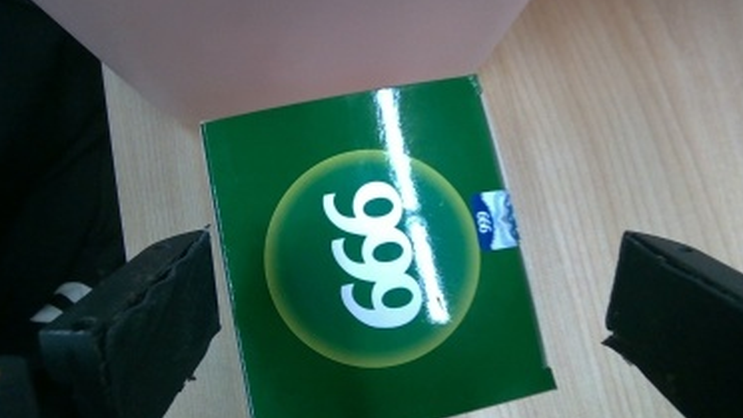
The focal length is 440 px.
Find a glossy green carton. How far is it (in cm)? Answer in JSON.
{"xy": [390, 341], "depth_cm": 10.8}
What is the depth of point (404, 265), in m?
0.111
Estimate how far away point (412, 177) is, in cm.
11.5
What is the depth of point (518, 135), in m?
0.199
